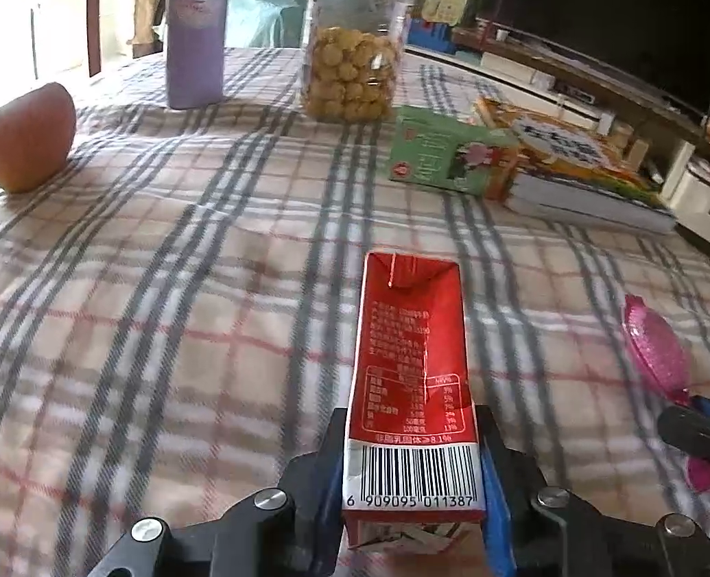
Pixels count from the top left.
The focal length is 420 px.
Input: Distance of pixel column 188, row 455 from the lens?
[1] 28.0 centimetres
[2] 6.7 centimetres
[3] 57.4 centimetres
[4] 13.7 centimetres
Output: [4]
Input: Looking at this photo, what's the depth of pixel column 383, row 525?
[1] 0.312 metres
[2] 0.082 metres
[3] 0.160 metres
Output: [2]
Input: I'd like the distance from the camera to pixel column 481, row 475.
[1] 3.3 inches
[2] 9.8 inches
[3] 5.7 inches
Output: [1]
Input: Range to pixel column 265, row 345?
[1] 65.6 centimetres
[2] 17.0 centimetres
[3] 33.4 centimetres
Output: [2]
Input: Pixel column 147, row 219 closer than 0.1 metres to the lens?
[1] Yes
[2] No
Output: [2]
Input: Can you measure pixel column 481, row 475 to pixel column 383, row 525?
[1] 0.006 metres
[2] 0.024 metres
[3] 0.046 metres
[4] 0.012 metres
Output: [2]
